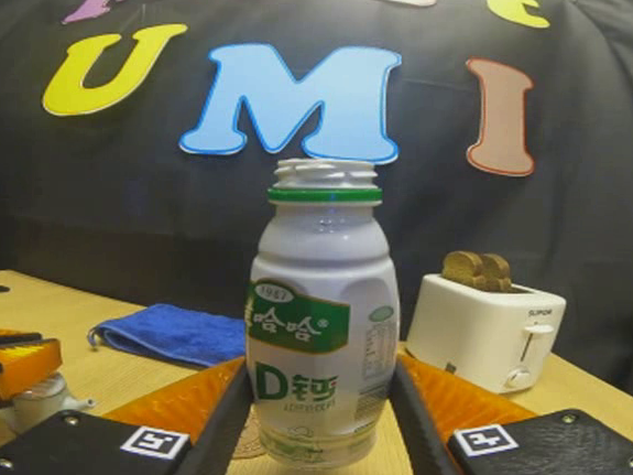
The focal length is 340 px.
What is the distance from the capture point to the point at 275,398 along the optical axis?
0.115 meters

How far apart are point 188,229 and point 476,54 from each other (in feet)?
2.161

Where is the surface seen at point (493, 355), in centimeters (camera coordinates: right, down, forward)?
(19.8, 14.3, 30.3)

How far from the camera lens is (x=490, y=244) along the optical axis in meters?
0.520

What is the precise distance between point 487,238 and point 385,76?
0.355 metres

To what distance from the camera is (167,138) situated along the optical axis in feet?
1.706

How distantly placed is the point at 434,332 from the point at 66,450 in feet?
1.414

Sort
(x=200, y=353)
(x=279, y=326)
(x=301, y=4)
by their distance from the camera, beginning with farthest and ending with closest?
(x=301, y=4) → (x=200, y=353) → (x=279, y=326)

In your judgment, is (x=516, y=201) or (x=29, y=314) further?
(x=516, y=201)

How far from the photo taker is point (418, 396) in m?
0.102

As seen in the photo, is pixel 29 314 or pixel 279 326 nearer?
pixel 279 326

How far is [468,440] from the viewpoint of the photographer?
0.064 meters

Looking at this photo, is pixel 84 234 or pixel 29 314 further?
pixel 84 234

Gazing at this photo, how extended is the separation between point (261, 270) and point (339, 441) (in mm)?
90

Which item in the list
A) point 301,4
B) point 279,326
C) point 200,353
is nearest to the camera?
point 279,326

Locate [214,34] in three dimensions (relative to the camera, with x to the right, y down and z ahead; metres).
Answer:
(-0.187, -0.446, 0.494)

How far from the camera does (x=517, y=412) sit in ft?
0.258

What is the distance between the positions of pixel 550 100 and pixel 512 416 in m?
0.710

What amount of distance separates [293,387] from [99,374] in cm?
29.7

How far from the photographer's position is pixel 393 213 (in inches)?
20.75

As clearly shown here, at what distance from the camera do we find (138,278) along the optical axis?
0.555 meters

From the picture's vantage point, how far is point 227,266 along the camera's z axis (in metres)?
0.538

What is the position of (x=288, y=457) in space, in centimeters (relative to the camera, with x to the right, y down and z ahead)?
(-1.1, 11.3, 11.8)
